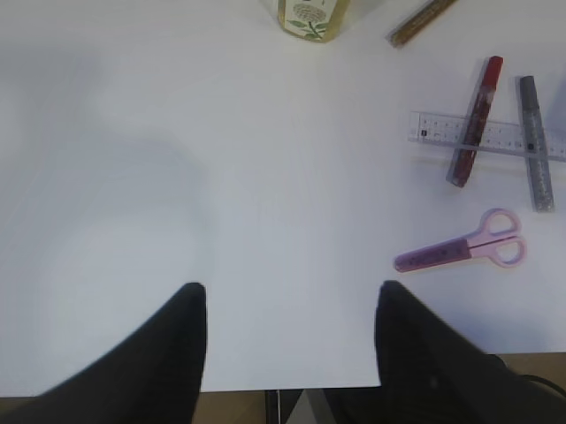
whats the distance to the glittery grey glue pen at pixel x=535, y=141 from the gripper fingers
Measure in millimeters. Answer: 383 millimeters
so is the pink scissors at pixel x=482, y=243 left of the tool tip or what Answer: no
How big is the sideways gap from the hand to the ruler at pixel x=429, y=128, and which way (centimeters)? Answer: 13.4 centimeters right
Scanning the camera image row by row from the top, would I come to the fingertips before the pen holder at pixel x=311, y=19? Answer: no
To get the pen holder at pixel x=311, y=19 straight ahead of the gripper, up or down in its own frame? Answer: up
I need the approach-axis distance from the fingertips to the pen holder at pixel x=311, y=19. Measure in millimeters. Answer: 306 millimeters
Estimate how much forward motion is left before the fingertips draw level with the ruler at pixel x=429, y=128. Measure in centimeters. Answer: 31.0 centimeters
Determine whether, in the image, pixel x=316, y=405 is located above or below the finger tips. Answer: below
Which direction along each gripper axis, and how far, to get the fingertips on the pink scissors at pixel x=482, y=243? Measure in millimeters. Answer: 178 millimeters right, then 110 millimeters down, then 259 millimeters forward
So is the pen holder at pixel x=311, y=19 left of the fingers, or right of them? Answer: right
